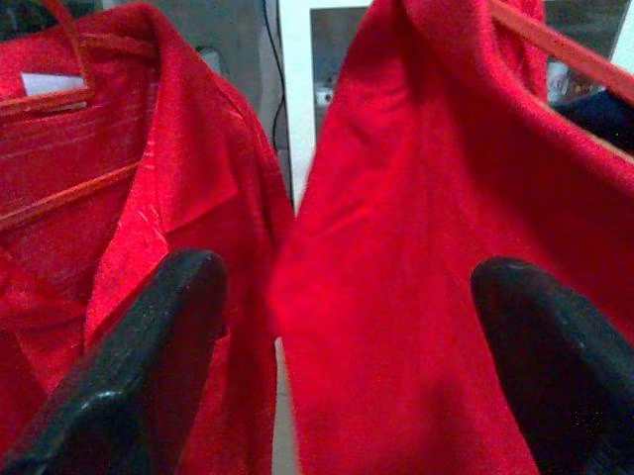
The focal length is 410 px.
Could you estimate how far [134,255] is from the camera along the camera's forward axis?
229 millimetres

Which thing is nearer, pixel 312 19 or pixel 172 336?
pixel 172 336

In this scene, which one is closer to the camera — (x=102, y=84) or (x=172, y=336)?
(x=172, y=336)

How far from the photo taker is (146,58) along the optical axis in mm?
245

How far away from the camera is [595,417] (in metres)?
0.060

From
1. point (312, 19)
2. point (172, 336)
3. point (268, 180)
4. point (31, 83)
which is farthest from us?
point (312, 19)

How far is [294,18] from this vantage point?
0.758 m

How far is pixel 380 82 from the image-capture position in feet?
0.696

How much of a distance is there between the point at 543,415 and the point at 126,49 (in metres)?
0.263

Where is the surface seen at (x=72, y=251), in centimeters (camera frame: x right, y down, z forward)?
(-14.2, 0.7, 23.1)

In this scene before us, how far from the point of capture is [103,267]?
0.777 feet

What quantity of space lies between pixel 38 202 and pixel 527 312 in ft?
0.787

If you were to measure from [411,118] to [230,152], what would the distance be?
0.441 feet

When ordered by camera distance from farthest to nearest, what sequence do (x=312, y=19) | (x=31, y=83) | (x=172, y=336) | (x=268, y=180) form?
(x=312, y=19), (x=268, y=180), (x=31, y=83), (x=172, y=336)

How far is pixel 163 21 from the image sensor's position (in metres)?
0.238

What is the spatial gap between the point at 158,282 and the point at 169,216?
0.173m

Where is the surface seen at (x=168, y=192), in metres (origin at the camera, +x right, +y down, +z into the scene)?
(-0.090, -0.029, 0.243)

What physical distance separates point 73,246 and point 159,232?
49 mm

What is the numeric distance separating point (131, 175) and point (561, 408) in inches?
9.99

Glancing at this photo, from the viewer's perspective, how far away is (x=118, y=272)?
228mm

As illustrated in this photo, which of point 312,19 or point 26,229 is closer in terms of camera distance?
point 26,229

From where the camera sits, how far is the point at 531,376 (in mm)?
76

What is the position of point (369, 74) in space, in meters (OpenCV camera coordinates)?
(0.027, -0.087, 0.210)
